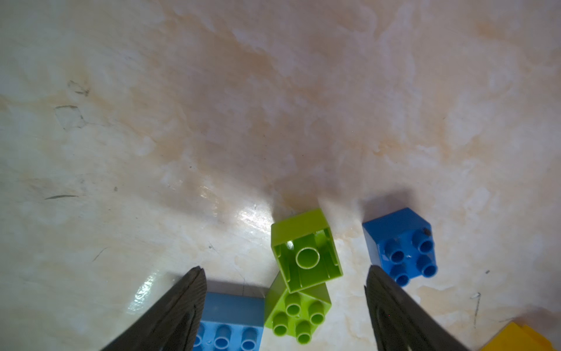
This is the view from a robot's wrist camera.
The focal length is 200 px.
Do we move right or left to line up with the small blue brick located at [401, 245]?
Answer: Right.
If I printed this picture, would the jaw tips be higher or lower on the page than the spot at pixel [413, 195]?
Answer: Lower.
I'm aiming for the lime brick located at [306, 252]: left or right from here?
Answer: Right.
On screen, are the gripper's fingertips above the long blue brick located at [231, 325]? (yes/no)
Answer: Yes.
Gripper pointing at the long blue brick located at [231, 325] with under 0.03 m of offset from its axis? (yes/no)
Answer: No.
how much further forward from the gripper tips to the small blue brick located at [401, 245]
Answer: Approx. 1.8 cm.
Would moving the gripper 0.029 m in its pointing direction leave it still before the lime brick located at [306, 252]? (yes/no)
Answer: No.
